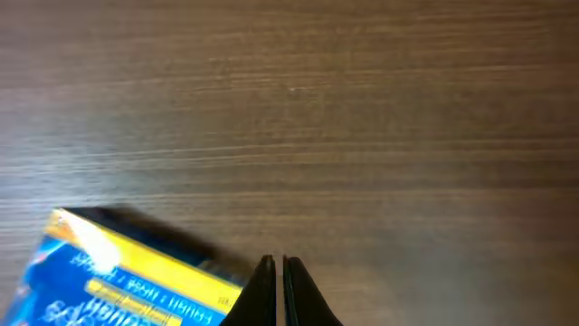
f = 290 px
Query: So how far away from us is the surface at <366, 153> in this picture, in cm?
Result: 17.2 cm
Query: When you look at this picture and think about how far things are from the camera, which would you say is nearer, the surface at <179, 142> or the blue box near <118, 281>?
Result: the blue box near <118, 281>
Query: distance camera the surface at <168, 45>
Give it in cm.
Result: 18.2 cm
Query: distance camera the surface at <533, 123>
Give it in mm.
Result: 175 mm
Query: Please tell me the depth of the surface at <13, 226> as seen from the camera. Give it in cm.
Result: 16.7 cm
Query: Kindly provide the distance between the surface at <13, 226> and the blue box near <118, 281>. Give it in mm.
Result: 87 mm
